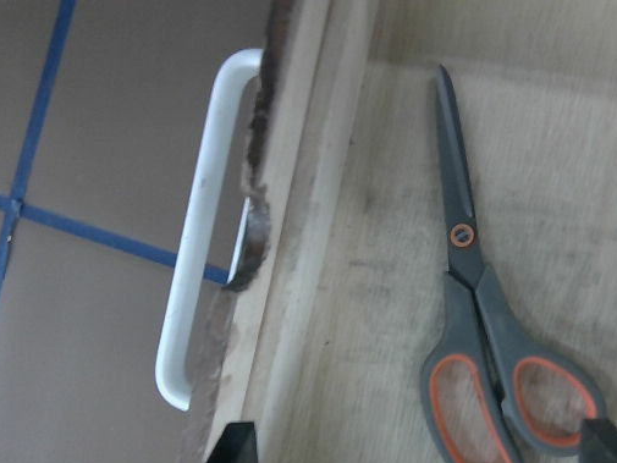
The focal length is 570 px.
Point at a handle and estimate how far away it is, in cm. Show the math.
Position in the image: (241, 66)
Edges: (168, 400), (241, 50)
Apparent size = √((241 − 168)² + (400 − 50)²) = 358 px
Actual size ≈ 15.8 cm
Distance = focal length × actual size / apparent size = 570 × 15.8 / 358 = 25.2 cm
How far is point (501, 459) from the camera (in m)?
0.261
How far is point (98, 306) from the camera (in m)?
0.386
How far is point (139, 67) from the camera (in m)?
0.373
